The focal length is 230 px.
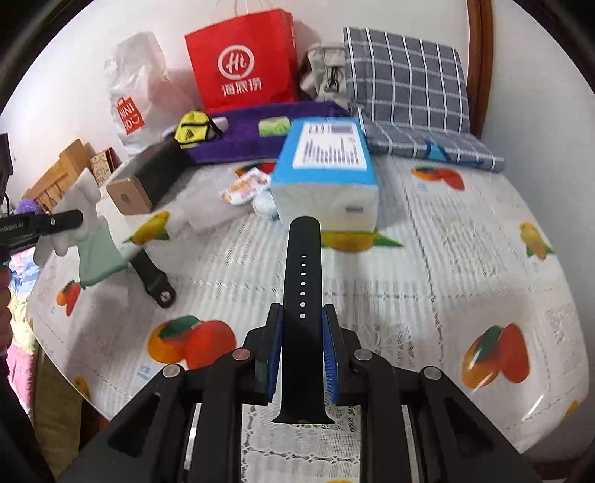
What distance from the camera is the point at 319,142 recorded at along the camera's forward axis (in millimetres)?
215

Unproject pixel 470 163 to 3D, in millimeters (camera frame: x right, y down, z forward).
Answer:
(270, -143, 274)

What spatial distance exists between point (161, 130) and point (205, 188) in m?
0.326

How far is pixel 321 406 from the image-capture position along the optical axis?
0.085 m

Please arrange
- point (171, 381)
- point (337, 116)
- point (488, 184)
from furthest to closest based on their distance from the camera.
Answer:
point (337, 116), point (488, 184), point (171, 381)

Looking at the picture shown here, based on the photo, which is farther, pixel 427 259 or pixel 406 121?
pixel 406 121

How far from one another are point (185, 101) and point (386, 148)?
0.489 metres

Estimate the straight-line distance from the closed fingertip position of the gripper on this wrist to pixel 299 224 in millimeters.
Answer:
58

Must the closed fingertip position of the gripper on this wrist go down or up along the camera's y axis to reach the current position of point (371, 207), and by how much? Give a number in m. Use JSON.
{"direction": "up", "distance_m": 0.074}

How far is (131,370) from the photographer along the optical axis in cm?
13.5

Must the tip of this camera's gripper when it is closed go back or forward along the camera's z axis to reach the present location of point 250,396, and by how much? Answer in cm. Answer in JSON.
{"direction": "back", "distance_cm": 6.5}

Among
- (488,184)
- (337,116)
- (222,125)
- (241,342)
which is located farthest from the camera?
(222,125)

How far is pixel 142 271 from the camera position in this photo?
19.5 centimetres

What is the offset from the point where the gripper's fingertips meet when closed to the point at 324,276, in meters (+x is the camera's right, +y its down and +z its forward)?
(0.017, -0.017, 0.052)

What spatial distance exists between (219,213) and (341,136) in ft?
0.523

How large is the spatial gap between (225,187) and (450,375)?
0.314 metres

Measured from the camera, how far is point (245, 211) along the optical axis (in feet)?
0.803

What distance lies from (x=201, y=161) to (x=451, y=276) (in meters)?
0.373

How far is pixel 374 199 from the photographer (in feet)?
0.583

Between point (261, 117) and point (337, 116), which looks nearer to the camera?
point (337, 116)

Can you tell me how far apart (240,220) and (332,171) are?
0.366 ft

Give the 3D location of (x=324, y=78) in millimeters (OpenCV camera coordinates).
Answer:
(49, -378, 390)

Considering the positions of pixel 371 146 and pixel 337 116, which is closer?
pixel 371 146

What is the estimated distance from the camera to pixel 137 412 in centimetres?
4.2

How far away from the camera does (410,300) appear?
0.521ft

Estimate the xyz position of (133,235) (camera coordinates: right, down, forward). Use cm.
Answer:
(-22.5, -2.2, 24.6)

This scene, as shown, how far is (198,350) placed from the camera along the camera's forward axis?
0.486 feet
